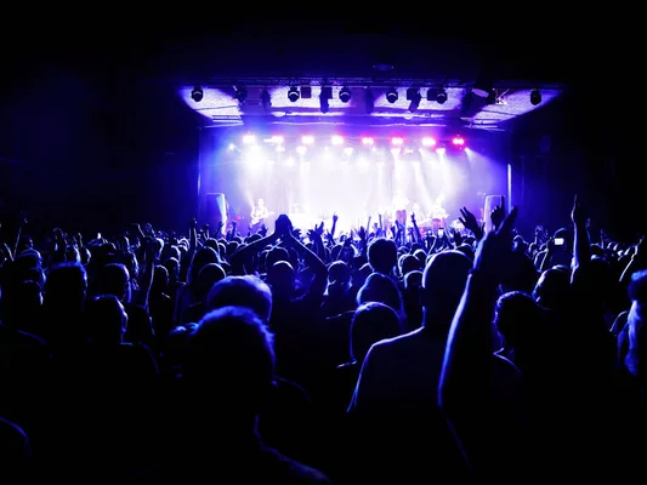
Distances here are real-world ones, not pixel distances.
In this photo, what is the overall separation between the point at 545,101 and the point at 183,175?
1132 cm

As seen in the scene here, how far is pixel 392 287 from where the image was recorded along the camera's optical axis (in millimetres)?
3230

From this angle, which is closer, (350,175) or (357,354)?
(357,354)

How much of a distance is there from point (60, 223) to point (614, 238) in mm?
15459

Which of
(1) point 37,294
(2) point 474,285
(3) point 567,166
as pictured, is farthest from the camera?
(3) point 567,166

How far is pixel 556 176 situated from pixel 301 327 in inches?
584

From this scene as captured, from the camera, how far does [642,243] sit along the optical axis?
12.9ft

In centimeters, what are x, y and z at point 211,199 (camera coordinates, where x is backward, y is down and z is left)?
(-1590, -150, 389)

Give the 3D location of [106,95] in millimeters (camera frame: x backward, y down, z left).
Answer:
(-11446, -3709, 5467)

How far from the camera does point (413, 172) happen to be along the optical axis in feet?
70.4

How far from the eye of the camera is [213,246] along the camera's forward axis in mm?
5711

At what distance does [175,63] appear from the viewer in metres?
9.26

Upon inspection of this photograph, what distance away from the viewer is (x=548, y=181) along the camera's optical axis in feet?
51.1

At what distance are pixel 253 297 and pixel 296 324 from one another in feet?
3.40

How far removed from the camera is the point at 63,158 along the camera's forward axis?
12.6 metres

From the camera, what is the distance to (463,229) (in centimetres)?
1739

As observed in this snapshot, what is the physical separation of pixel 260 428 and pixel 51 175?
41.7 feet

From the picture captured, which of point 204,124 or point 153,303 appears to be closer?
point 153,303

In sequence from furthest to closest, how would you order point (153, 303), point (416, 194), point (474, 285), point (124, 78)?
1. point (416, 194)
2. point (124, 78)
3. point (153, 303)
4. point (474, 285)

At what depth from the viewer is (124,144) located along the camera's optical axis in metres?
14.6

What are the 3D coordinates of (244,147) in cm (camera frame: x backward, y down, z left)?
(-1849, -385, 319)

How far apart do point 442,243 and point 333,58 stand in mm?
4240

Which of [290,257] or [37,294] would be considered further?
[290,257]
